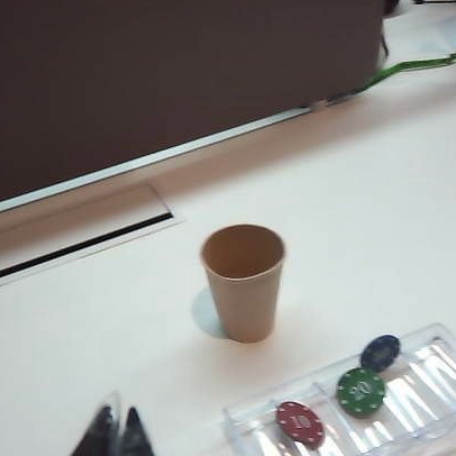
Suppose the robot's fingers can barely span the chip at (300,423). Would they span the cup?
no
If the items were numbered upward starting from the bottom of the picture, which of the chip at (300,423) or the cup gets the larger number?
the cup
Scrolling through this picture from its upper end, which of the chip at (300,423) or the cup do you come across first?
the cup
